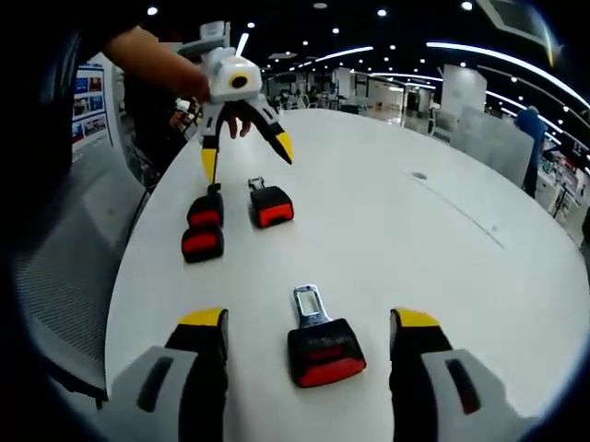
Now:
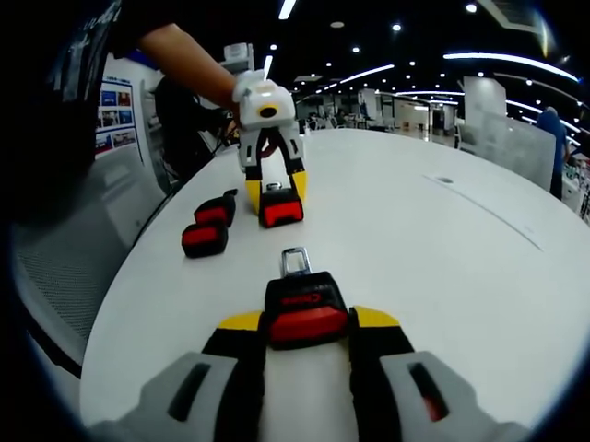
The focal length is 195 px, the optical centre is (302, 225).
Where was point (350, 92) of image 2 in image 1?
[325, 70]
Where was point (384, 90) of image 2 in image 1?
[360, 70]
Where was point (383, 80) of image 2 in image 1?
[360, 61]
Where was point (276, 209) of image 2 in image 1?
[269, 212]
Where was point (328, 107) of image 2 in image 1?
[300, 84]
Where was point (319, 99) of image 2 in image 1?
[292, 77]
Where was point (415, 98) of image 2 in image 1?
[391, 79]
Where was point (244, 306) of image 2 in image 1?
[256, 308]
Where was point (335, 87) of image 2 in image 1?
[309, 65]
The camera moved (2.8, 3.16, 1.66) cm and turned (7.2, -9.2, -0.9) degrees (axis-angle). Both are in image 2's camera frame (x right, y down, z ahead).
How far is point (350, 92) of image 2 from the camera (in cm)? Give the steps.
Same point in image 1: (325, 70)
Lens distortion: too large to triangulate
Estimated depth ≈ 506.9 cm
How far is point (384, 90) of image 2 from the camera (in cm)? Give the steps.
Same point in image 1: (360, 70)
Lens distortion: too large to triangulate
Estimated depth ≈ 470.0 cm
